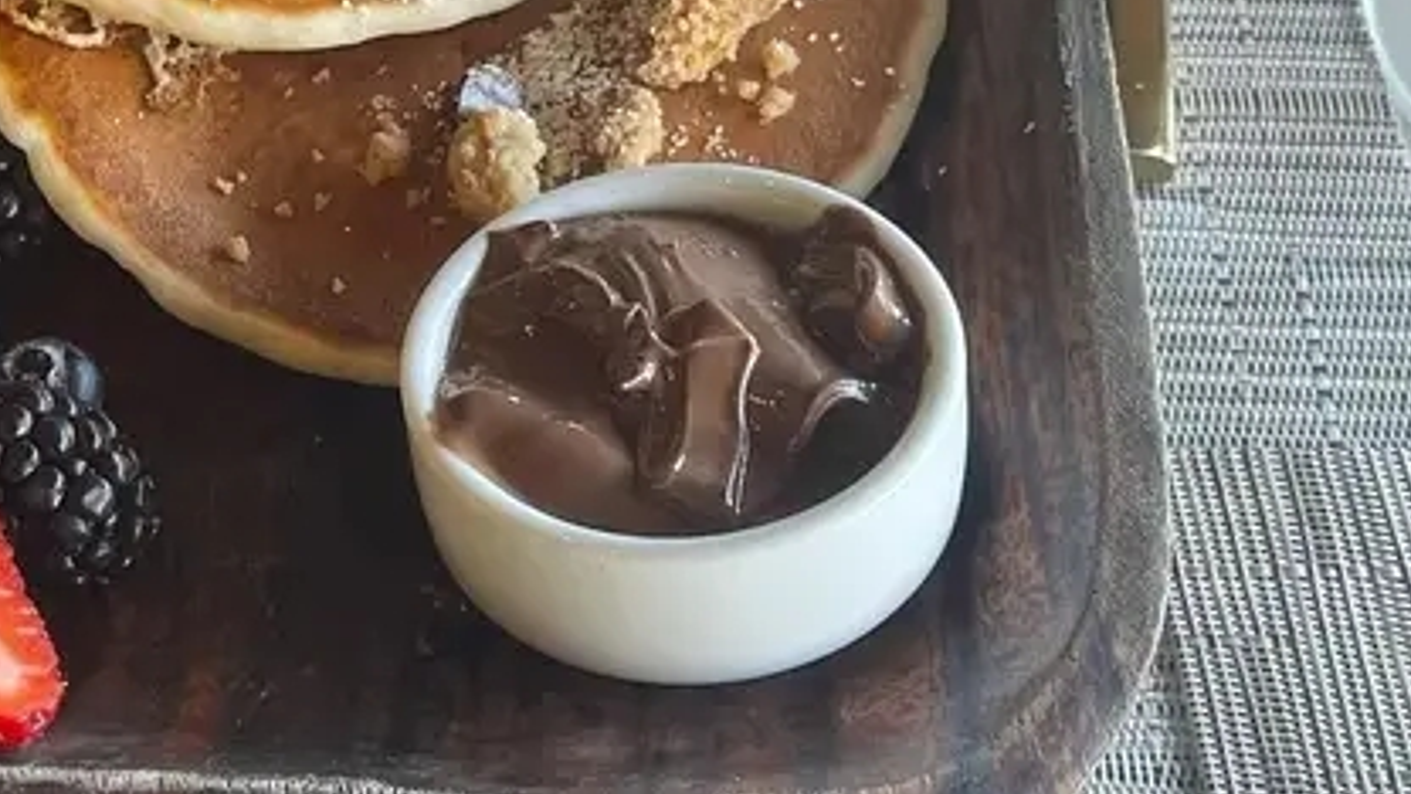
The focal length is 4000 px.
> Camera distance of the pancake located at (327, 120), in inches? Use a full sentence.
Looking through the camera, the pancake located at (327, 120) is about 21.9 inches away.
> Where along the depth axis is the spot at pixel (452, 656), counting from the camera, in inches? Use a full sentence.
The depth of the spot at pixel (452, 656) is 20.2 inches.
> The pancake located at (327, 120) to the white ceramic ramekin located at (700, 578), how far, in inches? Use a full sentence.
Going straight from the pancake located at (327, 120) to the white ceramic ramekin located at (700, 578) covers 4.2 inches.
> Of the two, the spot at pixel (1321, 72) and the spot at pixel (435, 395), which is closest to the camera? Use a full sentence.
Comparing the spot at pixel (1321, 72) with the spot at pixel (435, 395), the nearer to the camera is the spot at pixel (435, 395).
> Where along the depth axis is the white ceramic ramekin located at (700, 578), counting from the camera, in inches? Use a full sentence.
The range from the camera to the white ceramic ramekin located at (700, 578) is 18.6 inches.
